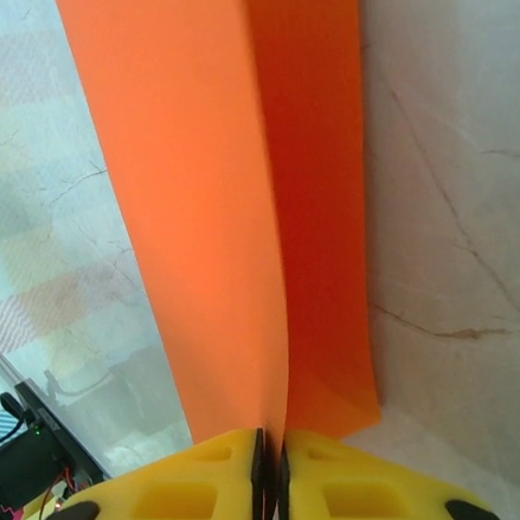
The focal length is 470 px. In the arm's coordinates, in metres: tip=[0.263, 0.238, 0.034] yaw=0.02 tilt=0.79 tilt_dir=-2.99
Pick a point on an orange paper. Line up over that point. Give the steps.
Orange paper: pixel (224, 91)
Where the gripper would land: (307, 420)
Error right in the image ≈ -0.025 m
Error up in the image ≈ 0.064 m
Image right, in the arm's axes = (cos(yaw), sin(yaw)) = (cos(0.02), sin(0.02)) = (1.000, 0.020)
Image up, in the arm's axes = (-sin(yaw), cos(yaw)) = (-0.020, 1.000)
Move = error right × image right + error up × image up = -0.025 × (1.000, 0.020) + 0.064 × (-0.020, 1.000) = (-0.026, 0.064) m
New position = tip + move = (0.263, 0.238) + (-0.026, 0.064) = (0.237, 0.302) m
Distance to move = √((-0.026)² + 0.064²) = 0.069 m
Lined up already (within 0.02 m)? 0.069 ≥ 0.02, so no
